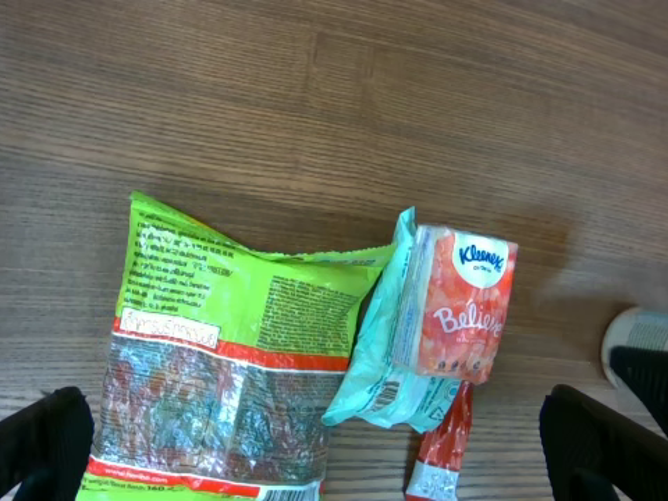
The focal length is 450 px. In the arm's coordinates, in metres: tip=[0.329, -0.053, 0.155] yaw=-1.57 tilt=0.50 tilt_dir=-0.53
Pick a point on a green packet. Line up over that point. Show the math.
Green packet: at (231, 338)
Where the gripper would land: (243, 308)
Error right in the image ≈ -0.006 m
Error up in the image ≈ -0.016 m
Image right, in the arm's axes = (cos(yaw), sin(yaw)) = (cos(-1.57), sin(-1.57)) = (0.001, -1.000)
Image up, in the arm's axes = (-sin(yaw), cos(yaw)) = (1.000, 0.001)
Move = error right · image right + error up · image up = -0.006 · (0.001, -1.000) + (-0.016) · (1.000, 0.001) = (-0.016, 0.006) m
Target = tip + move = (0.329, -0.053) + (-0.016, 0.006) = (0.313, -0.047) m
Distance to move = √((-0.016)² + 0.006²) = 0.017 m
Lined up before the move (within 0.02 m)? 0.017 < 0.02, so yes
